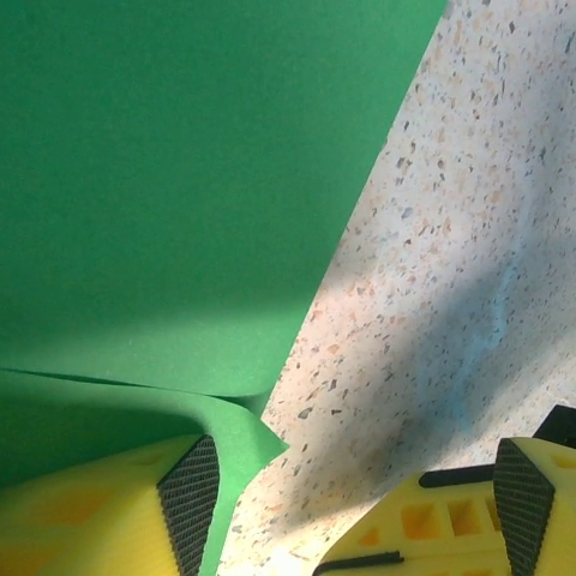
Prompt: Which way is the green paper seen at column 171, row 155 from the gripper, left or right?
Response: left

Prompt: wrist cam: the green paper seen at column 171, row 155 above or below the jaws' center line, how far
(Unit: centimeters)
Response: up by 5.9 cm

